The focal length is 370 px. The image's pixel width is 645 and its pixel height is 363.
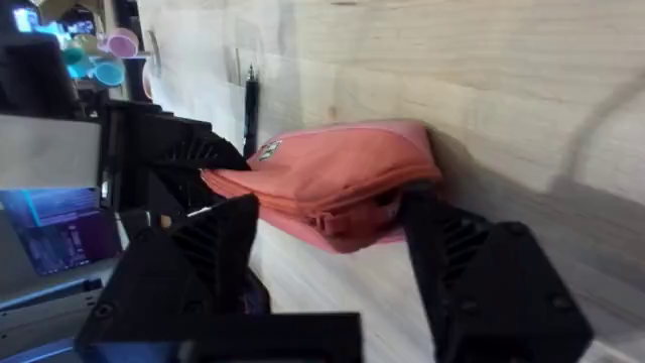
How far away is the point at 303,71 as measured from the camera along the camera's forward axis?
0.341 meters

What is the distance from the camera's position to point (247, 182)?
26.9cm

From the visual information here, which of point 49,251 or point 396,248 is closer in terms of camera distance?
point 396,248

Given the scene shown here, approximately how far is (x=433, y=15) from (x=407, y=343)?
9.62 inches

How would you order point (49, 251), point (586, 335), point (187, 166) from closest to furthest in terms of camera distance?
point (586, 335) → point (187, 166) → point (49, 251)

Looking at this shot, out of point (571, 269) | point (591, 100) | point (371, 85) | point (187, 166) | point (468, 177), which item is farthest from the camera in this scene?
point (187, 166)

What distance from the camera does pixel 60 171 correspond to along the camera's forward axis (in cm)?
30.2

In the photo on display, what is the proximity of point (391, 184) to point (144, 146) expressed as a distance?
234 mm

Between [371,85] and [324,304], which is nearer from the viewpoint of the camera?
[371,85]

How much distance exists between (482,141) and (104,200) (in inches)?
12.40

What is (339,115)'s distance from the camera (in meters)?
0.312

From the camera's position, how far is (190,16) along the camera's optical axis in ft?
1.870

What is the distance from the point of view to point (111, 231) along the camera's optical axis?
1.911 meters

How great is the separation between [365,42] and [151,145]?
20.7 centimetres

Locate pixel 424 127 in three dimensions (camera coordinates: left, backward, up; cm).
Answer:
(-6.2, -23.5, 3.1)

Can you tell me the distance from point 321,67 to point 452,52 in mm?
133

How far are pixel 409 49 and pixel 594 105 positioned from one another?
0.111 meters

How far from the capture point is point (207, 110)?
1.962ft

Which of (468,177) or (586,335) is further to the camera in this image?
(468,177)

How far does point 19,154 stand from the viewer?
0.920ft

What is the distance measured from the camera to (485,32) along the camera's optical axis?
0.633 ft

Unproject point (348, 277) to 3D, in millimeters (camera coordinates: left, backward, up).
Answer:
(-20, -353, -97)

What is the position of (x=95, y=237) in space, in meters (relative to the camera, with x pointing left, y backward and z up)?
(1.190, -1.892, -0.316)
